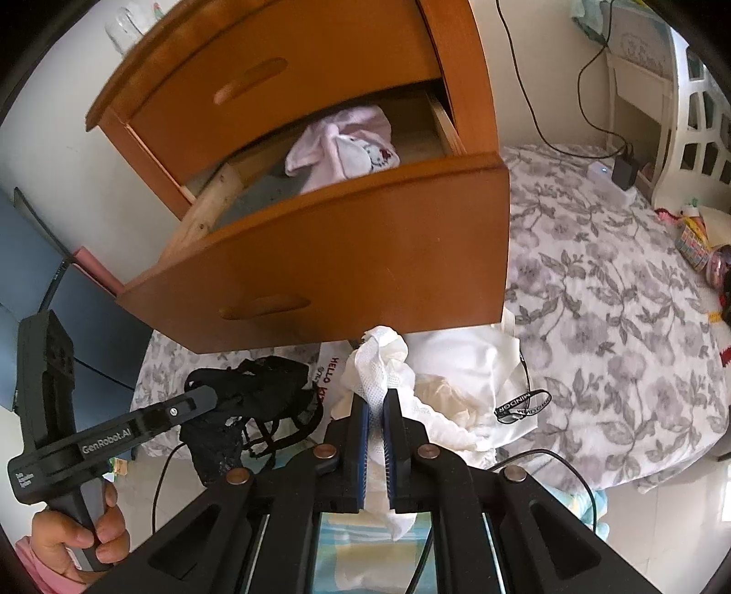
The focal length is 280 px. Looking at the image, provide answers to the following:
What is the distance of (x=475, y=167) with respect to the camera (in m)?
0.107

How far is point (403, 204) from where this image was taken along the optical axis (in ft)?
0.422

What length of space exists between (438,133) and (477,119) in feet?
0.264

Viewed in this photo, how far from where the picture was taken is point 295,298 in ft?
0.680

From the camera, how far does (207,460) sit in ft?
0.558

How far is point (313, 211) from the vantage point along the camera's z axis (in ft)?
0.445

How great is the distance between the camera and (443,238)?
0.479ft

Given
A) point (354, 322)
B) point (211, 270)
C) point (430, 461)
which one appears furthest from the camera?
point (354, 322)

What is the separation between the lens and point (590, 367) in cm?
26.7

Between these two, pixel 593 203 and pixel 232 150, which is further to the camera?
pixel 593 203

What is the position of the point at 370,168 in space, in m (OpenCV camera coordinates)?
(0.000, -0.154, 0.252)

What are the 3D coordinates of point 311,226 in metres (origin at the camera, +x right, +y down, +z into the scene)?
(-0.032, -0.052, 0.144)

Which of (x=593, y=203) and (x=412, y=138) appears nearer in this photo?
(x=412, y=138)

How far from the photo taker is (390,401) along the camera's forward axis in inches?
4.06

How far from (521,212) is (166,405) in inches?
21.35

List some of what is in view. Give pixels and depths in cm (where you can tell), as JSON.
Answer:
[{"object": "floral bedspread", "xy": [617, 297]}, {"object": "open wooden drawer", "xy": [347, 256], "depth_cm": 16.5}, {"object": "white mesh cloth", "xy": [379, 361]}, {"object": "pale pink garment", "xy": [342, 151], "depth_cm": 26.2}, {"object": "lanyard", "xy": [525, 407], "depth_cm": 27.5}]

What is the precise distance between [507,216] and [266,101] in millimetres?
283

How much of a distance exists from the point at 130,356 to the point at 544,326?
71.29 inches
